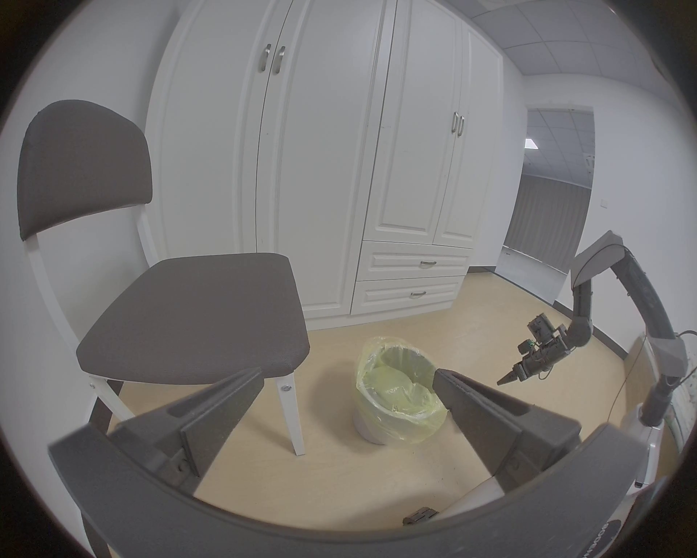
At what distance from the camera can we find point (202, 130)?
378 millimetres

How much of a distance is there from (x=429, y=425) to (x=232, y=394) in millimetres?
431

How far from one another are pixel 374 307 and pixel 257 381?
0.882 m

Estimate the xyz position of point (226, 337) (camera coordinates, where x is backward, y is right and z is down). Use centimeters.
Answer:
(-20.7, -15.4, 7.4)

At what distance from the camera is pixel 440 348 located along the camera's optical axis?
85.8 centimetres

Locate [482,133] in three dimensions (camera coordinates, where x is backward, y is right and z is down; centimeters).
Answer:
(-70.1, 71.2, -77.1)

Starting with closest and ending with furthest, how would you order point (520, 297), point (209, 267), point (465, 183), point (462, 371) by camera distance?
point (209, 267)
point (462, 371)
point (465, 183)
point (520, 297)

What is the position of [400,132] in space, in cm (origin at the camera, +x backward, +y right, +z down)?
(-59.3, 20.3, -56.4)

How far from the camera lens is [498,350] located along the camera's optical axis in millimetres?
862

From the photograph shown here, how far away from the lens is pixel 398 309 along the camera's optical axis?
102.9 cm

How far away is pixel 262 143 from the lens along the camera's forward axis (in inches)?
18.49

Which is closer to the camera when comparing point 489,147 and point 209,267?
point 209,267

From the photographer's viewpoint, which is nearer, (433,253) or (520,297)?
(433,253)

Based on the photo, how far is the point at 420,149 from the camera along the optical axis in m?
0.650

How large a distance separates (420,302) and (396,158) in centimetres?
77.2

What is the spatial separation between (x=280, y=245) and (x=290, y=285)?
34.4 cm

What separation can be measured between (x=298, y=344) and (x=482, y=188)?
120.2cm

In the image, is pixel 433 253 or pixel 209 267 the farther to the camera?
pixel 433 253

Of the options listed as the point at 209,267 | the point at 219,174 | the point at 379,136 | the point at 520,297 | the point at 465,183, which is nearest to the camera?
the point at 209,267

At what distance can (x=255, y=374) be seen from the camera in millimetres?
86

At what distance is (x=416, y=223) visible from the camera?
0.808 meters

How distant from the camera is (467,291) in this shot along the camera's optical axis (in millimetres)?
1573

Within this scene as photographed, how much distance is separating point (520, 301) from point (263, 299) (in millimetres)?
2317
